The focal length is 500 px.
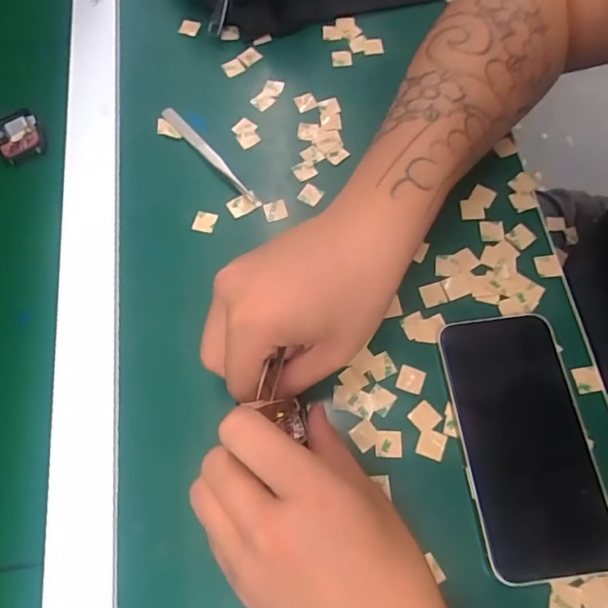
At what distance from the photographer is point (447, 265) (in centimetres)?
33.6

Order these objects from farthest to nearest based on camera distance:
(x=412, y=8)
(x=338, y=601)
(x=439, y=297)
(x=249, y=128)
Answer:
(x=412, y=8) → (x=249, y=128) → (x=439, y=297) → (x=338, y=601)

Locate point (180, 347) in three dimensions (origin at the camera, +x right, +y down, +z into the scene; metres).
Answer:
(-0.169, 0.059, 0.679)

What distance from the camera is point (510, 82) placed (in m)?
0.300

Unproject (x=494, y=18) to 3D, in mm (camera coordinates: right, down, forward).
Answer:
(115, -172, 298)

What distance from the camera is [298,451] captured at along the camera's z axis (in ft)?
0.702

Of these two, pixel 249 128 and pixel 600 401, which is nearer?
pixel 600 401

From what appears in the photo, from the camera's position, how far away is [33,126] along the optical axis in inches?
15.32

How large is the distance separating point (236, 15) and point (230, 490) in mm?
378

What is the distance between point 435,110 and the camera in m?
0.280

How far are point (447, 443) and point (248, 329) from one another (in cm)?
14.7

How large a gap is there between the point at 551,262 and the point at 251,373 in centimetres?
22.1

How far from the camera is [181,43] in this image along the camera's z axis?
0.460 meters

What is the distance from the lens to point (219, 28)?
1.352 ft

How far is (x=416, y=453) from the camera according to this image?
0.961 ft

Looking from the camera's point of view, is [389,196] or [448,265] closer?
[389,196]

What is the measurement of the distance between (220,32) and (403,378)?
32.2cm

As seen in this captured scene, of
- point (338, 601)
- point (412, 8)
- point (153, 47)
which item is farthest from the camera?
point (153, 47)

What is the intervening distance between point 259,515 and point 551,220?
38.7 centimetres

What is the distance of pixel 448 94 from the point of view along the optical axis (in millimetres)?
285

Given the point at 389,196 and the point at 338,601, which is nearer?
the point at 338,601

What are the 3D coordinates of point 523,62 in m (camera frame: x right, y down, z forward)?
(0.133, -0.146, 0.300)

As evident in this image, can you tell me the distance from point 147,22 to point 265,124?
0.185m
